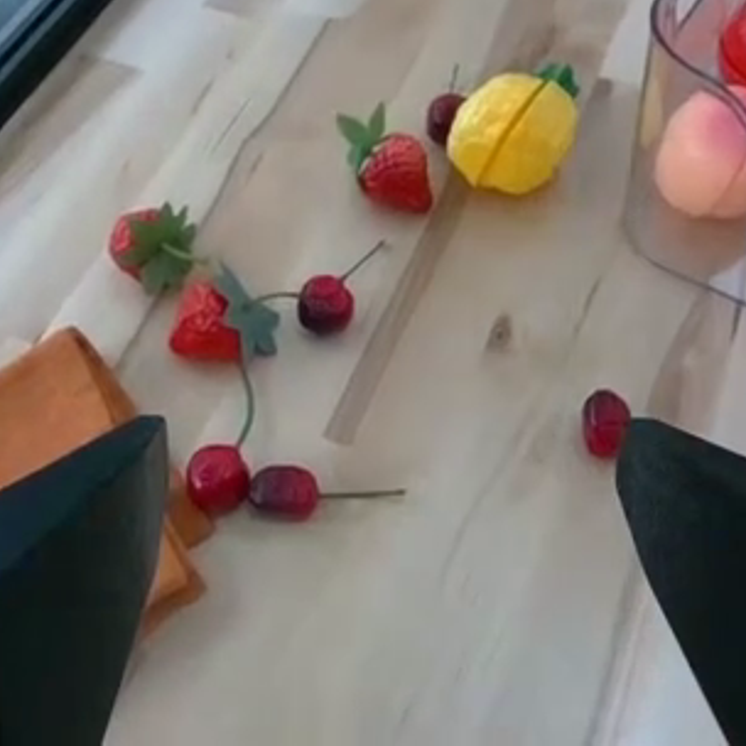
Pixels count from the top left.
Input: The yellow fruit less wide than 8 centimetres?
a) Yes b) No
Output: a)
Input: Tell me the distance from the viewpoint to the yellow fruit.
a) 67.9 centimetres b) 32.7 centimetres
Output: b)
